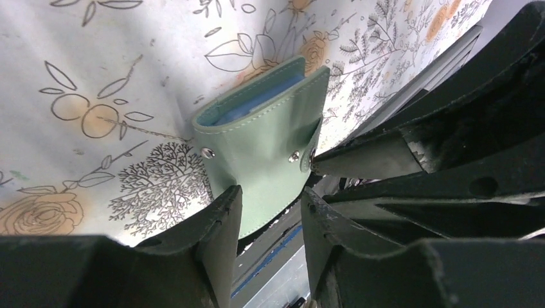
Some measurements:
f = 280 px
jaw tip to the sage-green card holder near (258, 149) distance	0.030 m
